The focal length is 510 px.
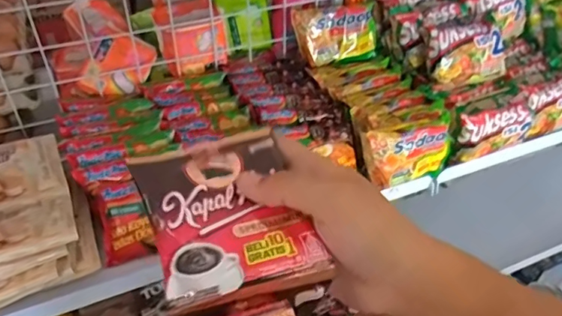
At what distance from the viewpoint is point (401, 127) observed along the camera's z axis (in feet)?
2.37

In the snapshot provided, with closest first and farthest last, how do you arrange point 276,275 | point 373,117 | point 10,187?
point 276,275, point 10,187, point 373,117

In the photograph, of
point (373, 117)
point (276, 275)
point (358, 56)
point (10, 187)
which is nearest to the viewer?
point (276, 275)

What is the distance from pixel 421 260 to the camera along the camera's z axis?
0.28 m

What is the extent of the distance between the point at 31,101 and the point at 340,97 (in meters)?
0.47

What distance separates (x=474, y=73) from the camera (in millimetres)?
807

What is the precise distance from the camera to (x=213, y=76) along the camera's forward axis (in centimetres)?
83.8

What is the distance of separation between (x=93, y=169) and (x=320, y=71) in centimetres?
39.4

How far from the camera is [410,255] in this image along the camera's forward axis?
277 millimetres

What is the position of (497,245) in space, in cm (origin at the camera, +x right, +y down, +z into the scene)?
(78.1, 31.7, 179.6)

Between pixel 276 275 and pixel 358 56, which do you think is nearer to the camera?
pixel 276 275

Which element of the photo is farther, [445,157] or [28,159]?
[445,157]

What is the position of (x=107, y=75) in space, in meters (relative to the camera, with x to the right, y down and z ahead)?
(-0.272, -0.130, 0.811)

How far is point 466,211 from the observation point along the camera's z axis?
177.8 centimetres

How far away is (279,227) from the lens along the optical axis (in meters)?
0.27

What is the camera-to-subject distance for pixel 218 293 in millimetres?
247

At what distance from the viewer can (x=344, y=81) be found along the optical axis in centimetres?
83.9

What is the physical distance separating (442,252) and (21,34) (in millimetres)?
754

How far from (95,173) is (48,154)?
0.267ft

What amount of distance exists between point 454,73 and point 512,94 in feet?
0.34

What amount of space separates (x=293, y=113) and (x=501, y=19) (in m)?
0.43

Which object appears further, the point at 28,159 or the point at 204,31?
the point at 204,31

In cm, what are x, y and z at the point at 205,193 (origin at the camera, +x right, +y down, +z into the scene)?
(-4.1, 1.9, 28.0)
